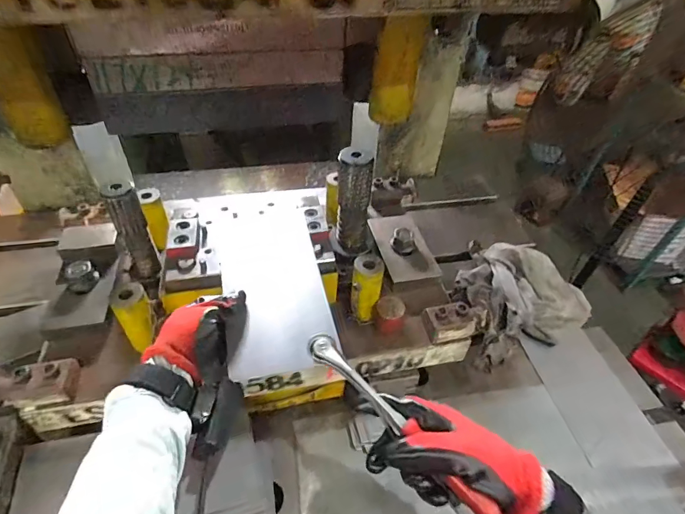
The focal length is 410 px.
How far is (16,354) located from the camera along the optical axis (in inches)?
25.53

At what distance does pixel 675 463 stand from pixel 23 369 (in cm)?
86.8

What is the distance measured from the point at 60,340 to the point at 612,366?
857 millimetres

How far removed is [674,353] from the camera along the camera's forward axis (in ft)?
3.202

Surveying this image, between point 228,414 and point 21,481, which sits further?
point 21,481

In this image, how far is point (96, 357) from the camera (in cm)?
53.5

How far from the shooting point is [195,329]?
0.409 m

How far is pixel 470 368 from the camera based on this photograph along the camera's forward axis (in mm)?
687

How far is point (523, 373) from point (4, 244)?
3.515ft

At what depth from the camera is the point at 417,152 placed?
1.054 m

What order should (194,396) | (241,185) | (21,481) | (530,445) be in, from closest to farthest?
(194,396) < (21,481) < (530,445) < (241,185)

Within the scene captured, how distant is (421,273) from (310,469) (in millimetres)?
326

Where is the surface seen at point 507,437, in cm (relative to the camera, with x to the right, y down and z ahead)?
(24.9, 27.2, 62.2)

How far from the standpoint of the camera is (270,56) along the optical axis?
36.1cm

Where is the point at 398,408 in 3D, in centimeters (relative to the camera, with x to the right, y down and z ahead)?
(5.1, 13.8, 37.4)

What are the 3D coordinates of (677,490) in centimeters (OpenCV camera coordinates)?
(46.3, 32.3, 57.4)

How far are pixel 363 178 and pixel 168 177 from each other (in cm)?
107.1

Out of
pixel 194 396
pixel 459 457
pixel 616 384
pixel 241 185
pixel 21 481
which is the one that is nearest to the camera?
pixel 459 457

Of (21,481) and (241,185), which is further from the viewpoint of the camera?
(241,185)

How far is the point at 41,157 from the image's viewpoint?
2.875ft

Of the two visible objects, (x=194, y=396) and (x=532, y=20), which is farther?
(x=194, y=396)

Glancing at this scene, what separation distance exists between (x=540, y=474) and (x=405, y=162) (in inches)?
33.50

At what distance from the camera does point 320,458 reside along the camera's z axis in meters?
0.573
